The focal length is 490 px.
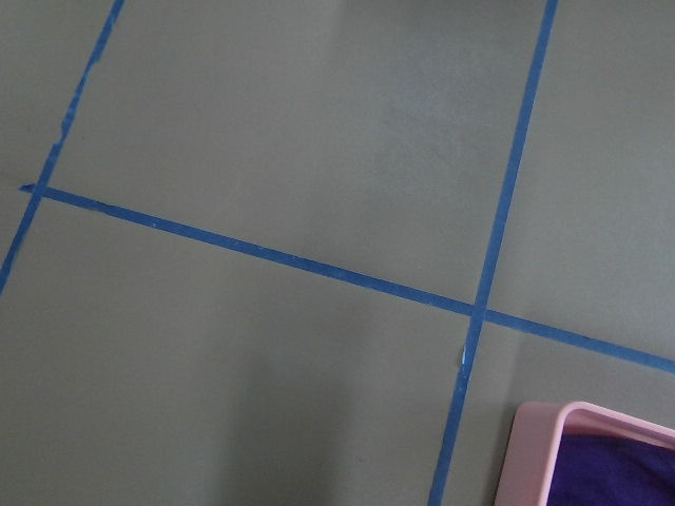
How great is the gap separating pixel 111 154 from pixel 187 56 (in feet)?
0.380

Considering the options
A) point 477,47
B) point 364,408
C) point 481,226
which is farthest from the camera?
point 477,47

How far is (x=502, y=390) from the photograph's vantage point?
0.394 metres

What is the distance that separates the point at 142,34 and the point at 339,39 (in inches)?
7.37

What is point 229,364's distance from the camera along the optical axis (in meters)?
0.404

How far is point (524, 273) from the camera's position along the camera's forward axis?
0.411 metres

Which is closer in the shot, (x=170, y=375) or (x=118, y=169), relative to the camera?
(x=170, y=375)

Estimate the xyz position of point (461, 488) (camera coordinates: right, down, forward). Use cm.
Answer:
(9.6, 18.6, 38.1)

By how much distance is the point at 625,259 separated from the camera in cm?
41.1

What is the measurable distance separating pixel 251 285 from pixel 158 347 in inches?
3.64

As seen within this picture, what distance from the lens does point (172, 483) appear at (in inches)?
15.28

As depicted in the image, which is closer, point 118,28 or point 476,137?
point 476,137

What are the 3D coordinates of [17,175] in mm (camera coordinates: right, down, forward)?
(-291, -69, 440)

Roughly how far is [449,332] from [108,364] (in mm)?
286

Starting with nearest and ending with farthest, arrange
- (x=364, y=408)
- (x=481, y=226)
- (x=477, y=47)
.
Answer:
(x=364, y=408) → (x=481, y=226) → (x=477, y=47)

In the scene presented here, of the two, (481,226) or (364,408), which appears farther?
(481,226)

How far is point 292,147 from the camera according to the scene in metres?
0.438

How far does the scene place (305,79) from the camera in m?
0.450

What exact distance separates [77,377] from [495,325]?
1.147 ft

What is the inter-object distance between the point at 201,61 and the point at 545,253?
355 millimetres

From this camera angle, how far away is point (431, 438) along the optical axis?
38.8cm

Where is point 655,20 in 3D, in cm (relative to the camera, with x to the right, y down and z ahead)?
(29.5, -21.5, 45.2)

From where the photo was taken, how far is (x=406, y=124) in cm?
43.8
